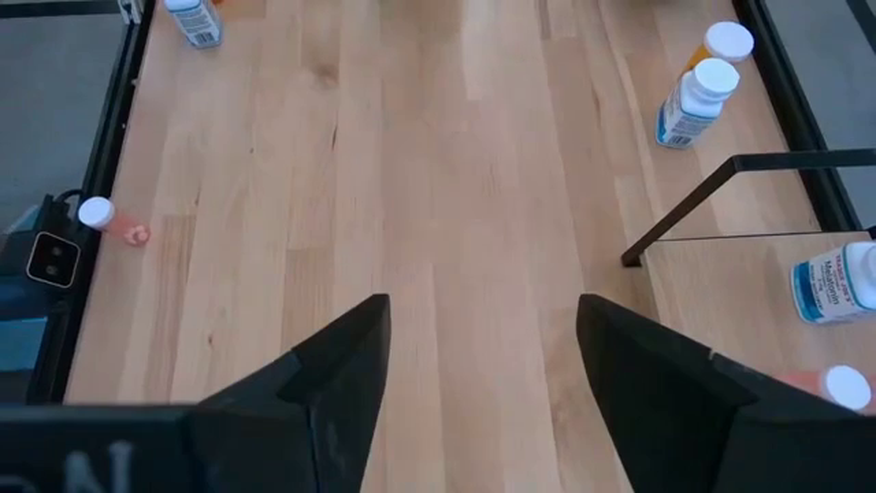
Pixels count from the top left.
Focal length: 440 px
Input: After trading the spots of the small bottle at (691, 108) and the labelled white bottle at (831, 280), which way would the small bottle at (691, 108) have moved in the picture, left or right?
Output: right
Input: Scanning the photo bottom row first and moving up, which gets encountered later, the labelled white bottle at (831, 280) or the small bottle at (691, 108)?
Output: the small bottle
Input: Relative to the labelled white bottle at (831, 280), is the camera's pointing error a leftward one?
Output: yes
